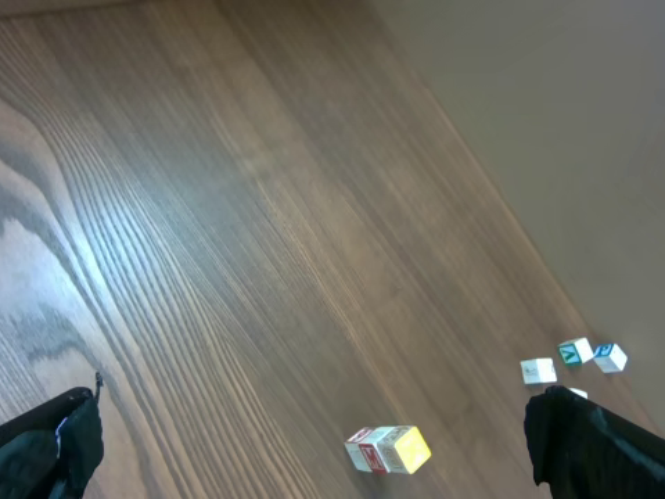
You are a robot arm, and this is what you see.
Check whether the distance from the camera to the point at column 427, row 309 is below 110 cm.

yes

What's the depth to the point at column 416, row 363?

53.7 cm, roughly.

What's the range from the camera to the point at column 427, row 374?

The camera is 53.9 cm from the point at column 427, row 374.

Which is farther out, the point at column 596, row 45 or the point at column 520, row 269?

The more distant is the point at column 520, row 269.

Does the gap between the lens and the point at column 334, row 305 exceed 32 cm?

yes

How far into the scene is the point at column 245, row 153, counting from the camera?

I'd estimate 52.7 cm.

